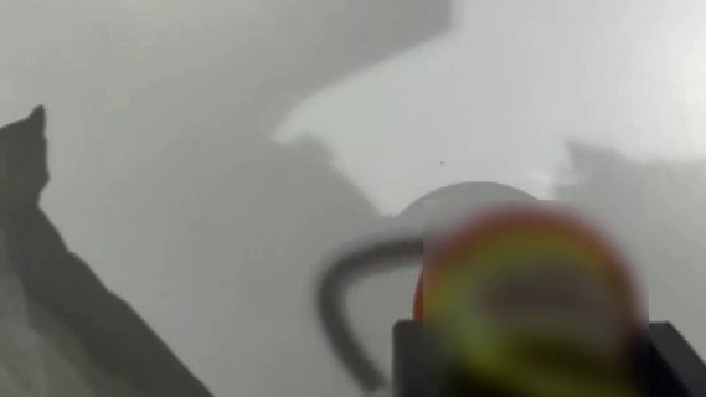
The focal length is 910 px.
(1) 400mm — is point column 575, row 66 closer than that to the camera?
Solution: yes
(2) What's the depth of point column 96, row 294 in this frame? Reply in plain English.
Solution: In camera coordinates, point column 96, row 294 has a depth of 244mm.
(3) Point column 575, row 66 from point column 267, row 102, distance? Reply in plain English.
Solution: Going straight from point column 575, row 66 to point column 267, row 102 covers 76mm.
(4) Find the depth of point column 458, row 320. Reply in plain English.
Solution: Point column 458, row 320 lies at roughly 166mm from the camera.
